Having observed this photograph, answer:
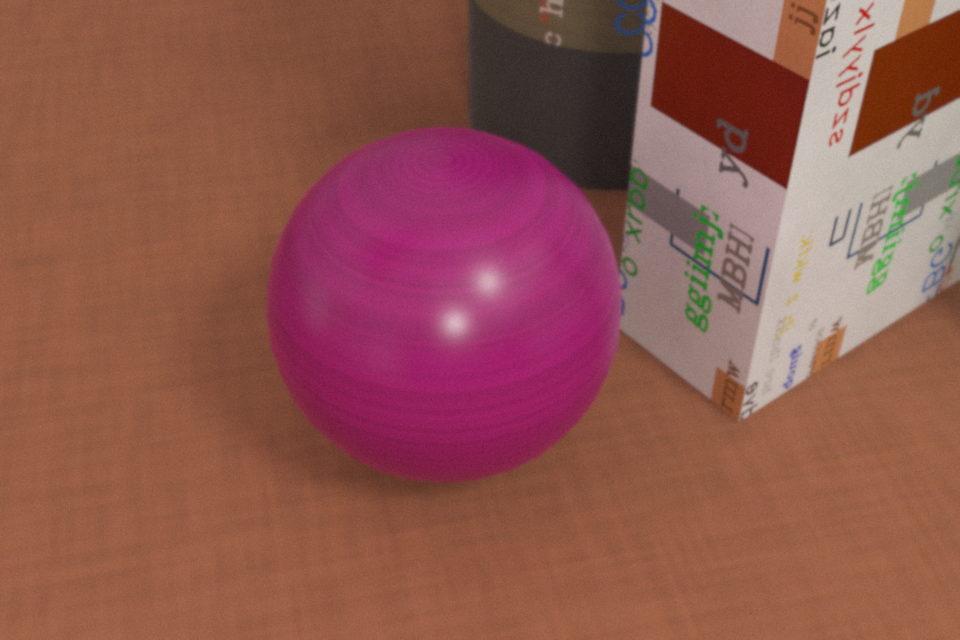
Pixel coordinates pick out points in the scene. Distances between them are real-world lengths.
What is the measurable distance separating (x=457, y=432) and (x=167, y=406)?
81 mm

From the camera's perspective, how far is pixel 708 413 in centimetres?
25.9

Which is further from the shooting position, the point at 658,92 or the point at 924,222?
the point at 924,222

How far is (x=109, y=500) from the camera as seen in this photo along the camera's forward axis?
240 millimetres

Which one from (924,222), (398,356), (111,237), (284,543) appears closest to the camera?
(398,356)

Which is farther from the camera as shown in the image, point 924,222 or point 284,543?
point 924,222

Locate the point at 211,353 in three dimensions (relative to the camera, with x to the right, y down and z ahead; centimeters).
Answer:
(-5.9, 0.7, 27.2)

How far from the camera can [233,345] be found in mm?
274

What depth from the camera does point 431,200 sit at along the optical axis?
204 millimetres

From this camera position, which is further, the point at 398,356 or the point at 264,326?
the point at 264,326

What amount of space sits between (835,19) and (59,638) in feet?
0.554

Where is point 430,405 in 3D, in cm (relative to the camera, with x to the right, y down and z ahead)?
(-0.8, 1.4, 20.5)

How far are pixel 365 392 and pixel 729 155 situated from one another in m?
0.079

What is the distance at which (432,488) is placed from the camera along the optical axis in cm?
24.3

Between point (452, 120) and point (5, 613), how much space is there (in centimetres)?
18.0

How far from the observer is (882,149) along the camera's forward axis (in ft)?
0.756

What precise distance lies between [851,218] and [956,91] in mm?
31

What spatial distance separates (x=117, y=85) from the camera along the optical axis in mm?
355

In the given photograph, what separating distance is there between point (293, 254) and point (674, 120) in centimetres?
7.6

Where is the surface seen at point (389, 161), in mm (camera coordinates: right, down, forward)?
(-16, -27, 212)

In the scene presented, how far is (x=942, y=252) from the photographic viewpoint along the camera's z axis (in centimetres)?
27.5

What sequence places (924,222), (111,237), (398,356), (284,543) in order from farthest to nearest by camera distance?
(111,237), (924,222), (284,543), (398,356)

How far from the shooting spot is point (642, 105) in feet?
0.782
